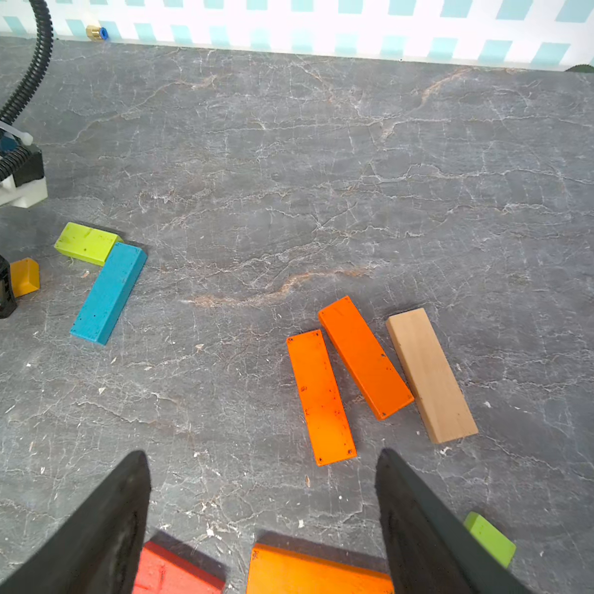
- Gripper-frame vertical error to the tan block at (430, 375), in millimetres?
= down: 79
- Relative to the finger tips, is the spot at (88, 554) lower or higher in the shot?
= lower
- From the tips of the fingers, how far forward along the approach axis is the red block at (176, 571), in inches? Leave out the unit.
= 2.1
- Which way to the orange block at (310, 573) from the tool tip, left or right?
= right
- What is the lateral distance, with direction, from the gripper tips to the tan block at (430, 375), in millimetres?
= right: 125
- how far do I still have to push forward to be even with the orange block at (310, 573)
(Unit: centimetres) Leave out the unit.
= 5.0
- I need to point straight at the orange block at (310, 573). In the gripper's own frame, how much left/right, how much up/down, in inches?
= right: 1.2, then down: 6.1
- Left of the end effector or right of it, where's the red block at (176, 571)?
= left
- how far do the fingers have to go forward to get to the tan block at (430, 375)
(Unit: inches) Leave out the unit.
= 5.3
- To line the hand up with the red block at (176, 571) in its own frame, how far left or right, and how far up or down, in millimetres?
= left: 57, then down: 163
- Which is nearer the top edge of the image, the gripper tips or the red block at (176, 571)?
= the gripper tips
